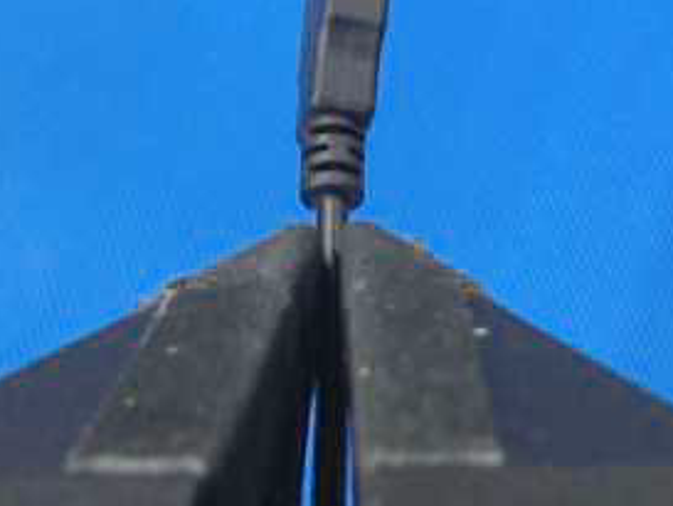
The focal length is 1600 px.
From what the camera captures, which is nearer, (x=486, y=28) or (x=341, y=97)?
(x=341, y=97)

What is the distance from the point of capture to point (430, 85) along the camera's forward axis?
28.9 centimetres

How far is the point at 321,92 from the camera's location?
0.164 meters

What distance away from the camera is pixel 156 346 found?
0.110m

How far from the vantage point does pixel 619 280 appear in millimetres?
273

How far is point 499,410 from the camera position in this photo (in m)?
0.093

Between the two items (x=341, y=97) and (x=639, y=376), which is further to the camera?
(x=639, y=376)

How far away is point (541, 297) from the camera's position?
271mm

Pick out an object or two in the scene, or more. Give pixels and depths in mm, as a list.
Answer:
- plug [346, 18]: 166 mm

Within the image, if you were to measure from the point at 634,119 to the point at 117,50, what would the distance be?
94mm

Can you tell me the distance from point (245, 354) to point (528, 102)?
0.617 ft

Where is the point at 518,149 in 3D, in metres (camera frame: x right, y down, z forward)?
(0.032, -0.018, 0.284)

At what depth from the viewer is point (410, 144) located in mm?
283

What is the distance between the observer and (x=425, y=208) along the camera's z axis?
0.909 feet

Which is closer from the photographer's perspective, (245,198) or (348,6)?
(348,6)

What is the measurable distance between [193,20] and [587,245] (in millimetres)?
82

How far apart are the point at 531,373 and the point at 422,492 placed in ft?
0.080

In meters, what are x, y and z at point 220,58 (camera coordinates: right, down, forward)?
(-0.021, -0.035, 0.289)
